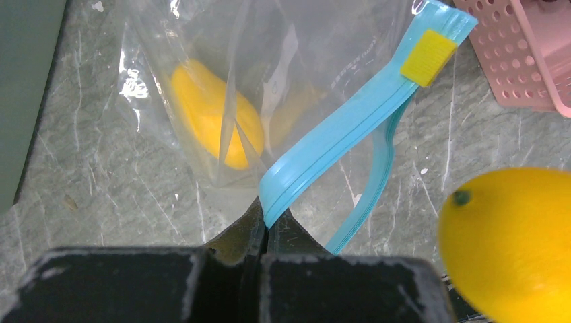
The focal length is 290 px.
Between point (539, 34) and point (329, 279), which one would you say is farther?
point (539, 34)

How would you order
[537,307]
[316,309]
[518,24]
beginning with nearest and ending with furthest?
[316,309]
[537,307]
[518,24]

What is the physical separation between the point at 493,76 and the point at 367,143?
0.140m

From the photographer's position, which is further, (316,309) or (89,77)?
(89,77)

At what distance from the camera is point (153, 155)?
1.102 feet

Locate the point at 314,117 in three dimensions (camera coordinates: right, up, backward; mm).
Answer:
(33, 51, -321)

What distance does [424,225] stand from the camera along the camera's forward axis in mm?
339

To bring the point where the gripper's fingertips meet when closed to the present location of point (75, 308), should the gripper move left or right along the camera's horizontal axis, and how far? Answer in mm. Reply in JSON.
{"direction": "left", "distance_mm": 16}

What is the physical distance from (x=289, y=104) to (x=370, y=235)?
181mm

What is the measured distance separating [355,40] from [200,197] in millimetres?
246

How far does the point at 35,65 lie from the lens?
0.957 ft

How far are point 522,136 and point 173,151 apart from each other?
0.392 metres

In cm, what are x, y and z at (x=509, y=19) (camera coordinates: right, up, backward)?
(18.2, 11.6, -23.2)

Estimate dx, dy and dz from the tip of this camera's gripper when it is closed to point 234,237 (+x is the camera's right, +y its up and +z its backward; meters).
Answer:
(-0.009, -0.005, 0.062)

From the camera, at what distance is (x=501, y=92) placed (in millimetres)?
292

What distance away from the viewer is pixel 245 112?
1.011 ft

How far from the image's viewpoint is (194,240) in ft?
1.161

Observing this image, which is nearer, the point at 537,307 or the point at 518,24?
the point at 537,307

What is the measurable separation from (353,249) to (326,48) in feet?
0.765

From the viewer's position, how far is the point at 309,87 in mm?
316

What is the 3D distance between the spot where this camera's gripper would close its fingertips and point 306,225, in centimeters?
20.6

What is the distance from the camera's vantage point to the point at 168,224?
351 mm

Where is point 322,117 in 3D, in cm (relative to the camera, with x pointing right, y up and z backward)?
(4.2, 5.1, -32.1)

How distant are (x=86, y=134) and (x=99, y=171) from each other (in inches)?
1.74

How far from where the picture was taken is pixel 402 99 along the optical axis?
0.300ft

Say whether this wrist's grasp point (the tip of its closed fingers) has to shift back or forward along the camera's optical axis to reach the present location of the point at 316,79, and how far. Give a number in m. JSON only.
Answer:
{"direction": "forward", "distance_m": 0.165}

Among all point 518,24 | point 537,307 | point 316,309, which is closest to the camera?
point 316,309
